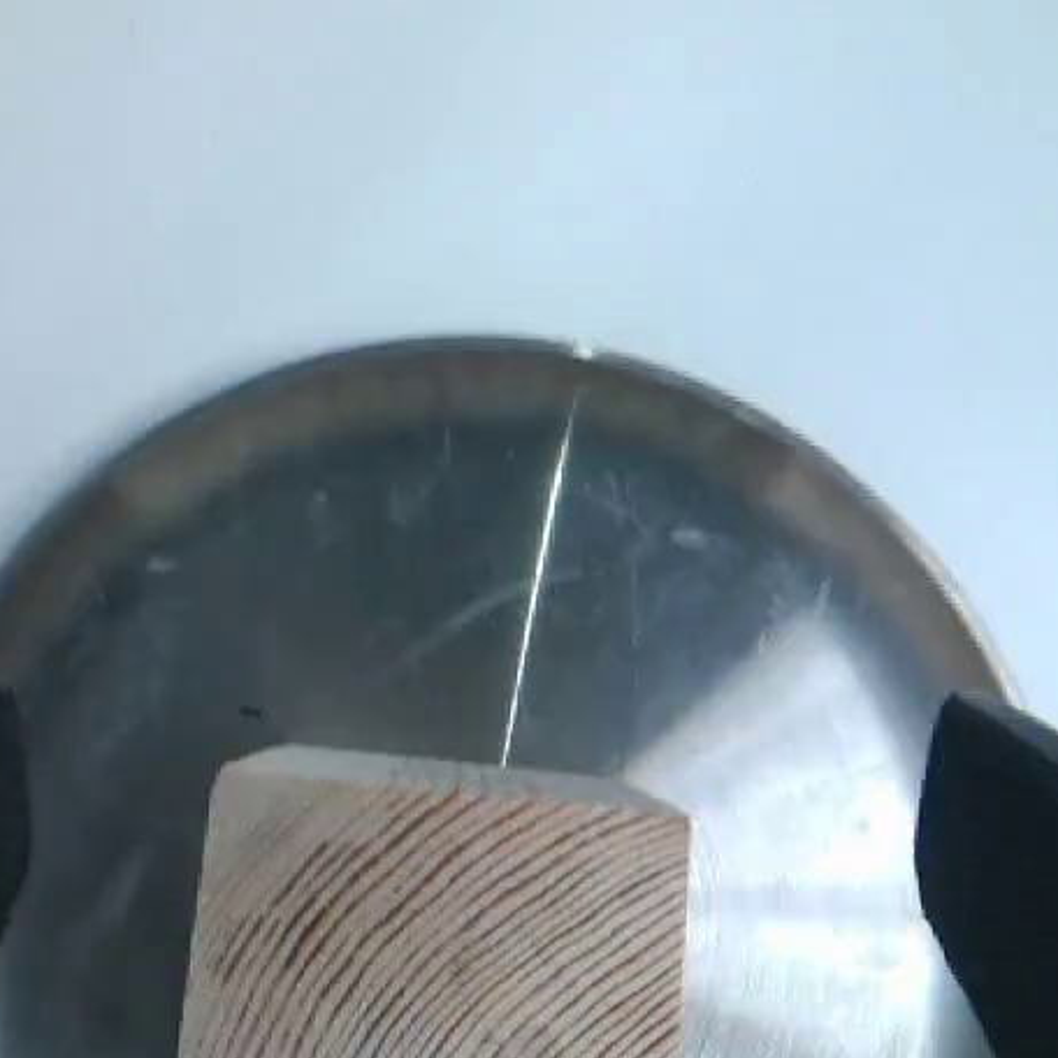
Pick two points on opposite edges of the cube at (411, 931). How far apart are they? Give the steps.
Real size ≈ 8.1 cm
Opposite edges: (193, 931), (690, 931)
Size in the image = 690 - 193 = 497 px
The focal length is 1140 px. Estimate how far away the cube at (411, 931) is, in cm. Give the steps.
Distance = focal length * real size / size in the image = 1140 * 8.1 / 497 = 18.6 cm
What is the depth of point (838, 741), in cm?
27.1
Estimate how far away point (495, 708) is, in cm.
27.0
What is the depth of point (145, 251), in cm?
28.4
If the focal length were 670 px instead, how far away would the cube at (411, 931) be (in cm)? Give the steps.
Distance = focal length * real size / size in the image = 670 * 8.1 / 497 = 10.9 cm
